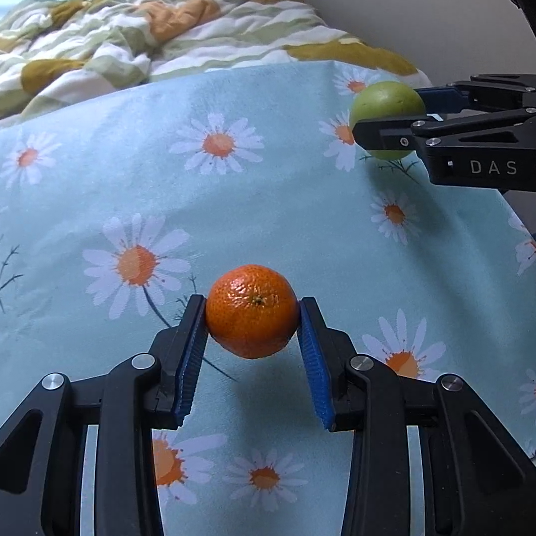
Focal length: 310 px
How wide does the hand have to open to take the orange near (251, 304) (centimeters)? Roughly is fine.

The orange near (251, 304) is roughly 3 centimeters across.

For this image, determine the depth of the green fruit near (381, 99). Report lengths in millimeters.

The green fruit near (381, 99) sits 167 millimeters from the camera.

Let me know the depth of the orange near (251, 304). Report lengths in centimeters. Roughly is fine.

The depth of the orange near (251, 304) is 10 centimeters.

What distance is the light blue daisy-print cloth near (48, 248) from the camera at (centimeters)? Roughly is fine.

The camera is separated from the light blue daisy-print cloth near (48, 248) by 15 centimeters.

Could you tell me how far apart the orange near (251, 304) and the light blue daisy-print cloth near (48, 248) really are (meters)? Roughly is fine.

The distance from the orange near (251, 304) to the light blue daisy-print cloth near (48, 248) is 0.13 meters.

